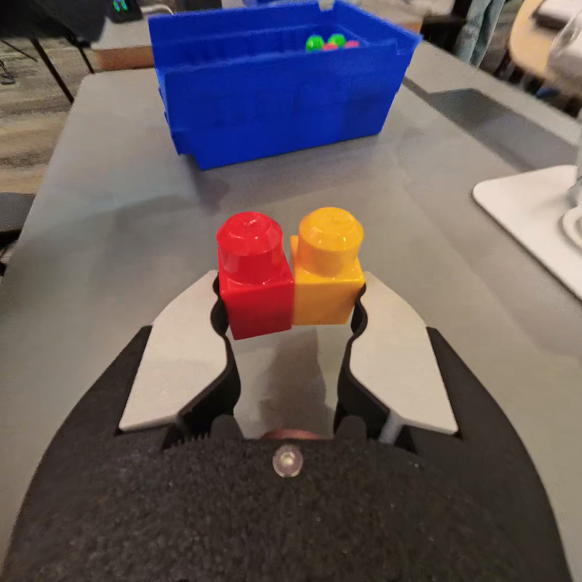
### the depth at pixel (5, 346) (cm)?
roughly 19.0 cm

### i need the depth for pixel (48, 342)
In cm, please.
roughly 19.1 cm

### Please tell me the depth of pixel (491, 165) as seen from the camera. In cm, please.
roughly 31.7 cm

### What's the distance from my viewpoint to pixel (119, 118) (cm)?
roughly 38.6 cm

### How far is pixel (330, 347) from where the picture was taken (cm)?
roughly 18.9 cm

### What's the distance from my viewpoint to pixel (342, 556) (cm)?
roughly 3.8 cm

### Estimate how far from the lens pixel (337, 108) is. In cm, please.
roughly 30.3 cm

